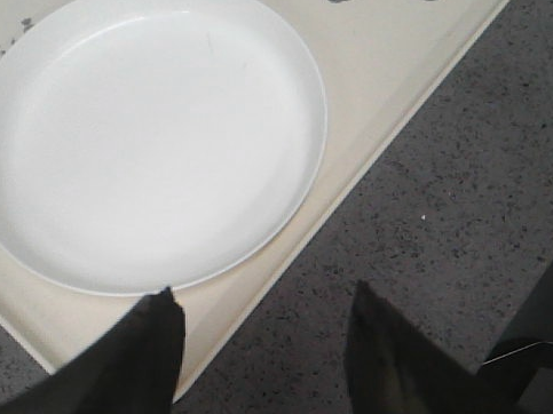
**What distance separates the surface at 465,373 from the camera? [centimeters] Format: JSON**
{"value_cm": 8.7}

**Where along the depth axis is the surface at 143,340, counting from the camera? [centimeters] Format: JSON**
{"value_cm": 9.7}

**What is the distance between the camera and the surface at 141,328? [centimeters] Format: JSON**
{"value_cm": 9.8}

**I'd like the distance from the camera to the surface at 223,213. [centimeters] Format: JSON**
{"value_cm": 28.2}

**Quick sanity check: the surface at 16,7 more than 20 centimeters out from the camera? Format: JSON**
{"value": true}

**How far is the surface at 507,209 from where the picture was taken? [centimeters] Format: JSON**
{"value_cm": 27.6}

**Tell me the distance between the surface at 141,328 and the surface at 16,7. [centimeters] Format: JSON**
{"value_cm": 31.7}

